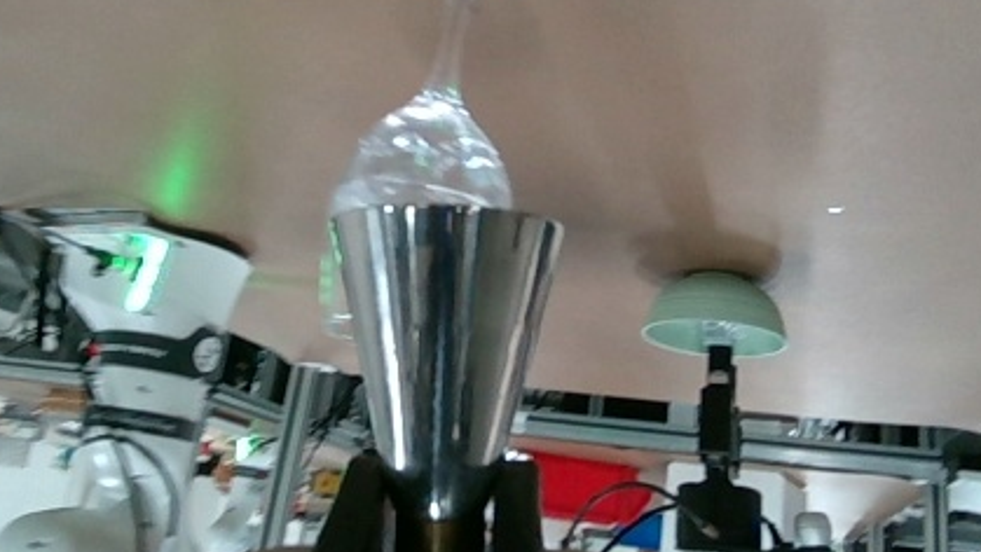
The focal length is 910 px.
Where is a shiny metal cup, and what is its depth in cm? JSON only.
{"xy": [446, 281], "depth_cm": 13.9}
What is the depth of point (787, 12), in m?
0.45
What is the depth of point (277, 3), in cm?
51.4
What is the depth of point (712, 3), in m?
0.46
